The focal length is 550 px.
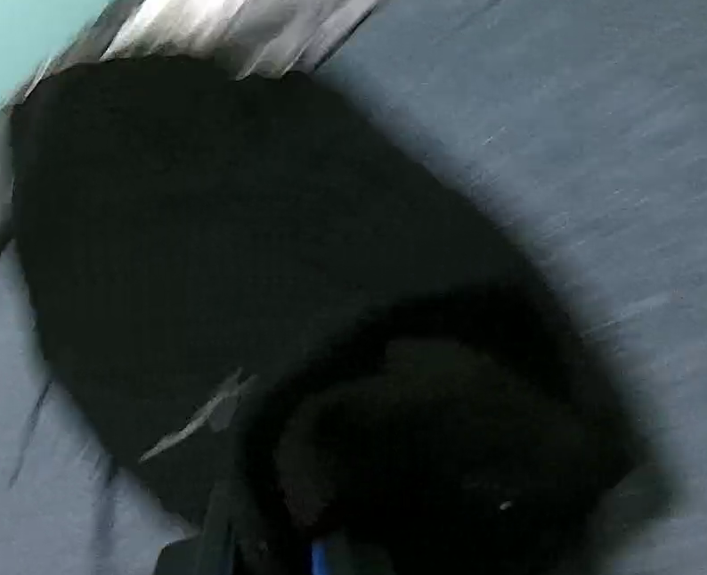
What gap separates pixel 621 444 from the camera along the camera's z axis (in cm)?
16.8

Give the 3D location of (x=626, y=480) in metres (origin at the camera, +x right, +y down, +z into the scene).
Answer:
(0.098, 0.063, 0.165)

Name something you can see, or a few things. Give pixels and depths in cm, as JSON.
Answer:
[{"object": "black garment", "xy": [237, 247], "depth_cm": 28.8}]

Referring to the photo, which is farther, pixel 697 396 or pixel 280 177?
pixel 280 177

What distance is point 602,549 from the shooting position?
0.509ft

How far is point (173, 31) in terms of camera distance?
1.903ft

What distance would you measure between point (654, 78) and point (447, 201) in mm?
151

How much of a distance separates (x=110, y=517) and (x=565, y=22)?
467mm

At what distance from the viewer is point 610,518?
0.160 meters

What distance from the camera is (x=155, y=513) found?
28.7cm

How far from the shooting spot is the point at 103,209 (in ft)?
1.171

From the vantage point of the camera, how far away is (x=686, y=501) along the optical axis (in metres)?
0.148

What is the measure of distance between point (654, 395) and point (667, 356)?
1.7 centimetres

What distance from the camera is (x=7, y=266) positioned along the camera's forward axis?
84.8 centimetres

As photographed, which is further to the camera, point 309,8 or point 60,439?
point 309,8

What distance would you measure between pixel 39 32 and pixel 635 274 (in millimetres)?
1178

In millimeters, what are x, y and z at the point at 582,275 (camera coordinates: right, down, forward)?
(101, -7, 226)

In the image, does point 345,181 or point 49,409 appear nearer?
point 345,181
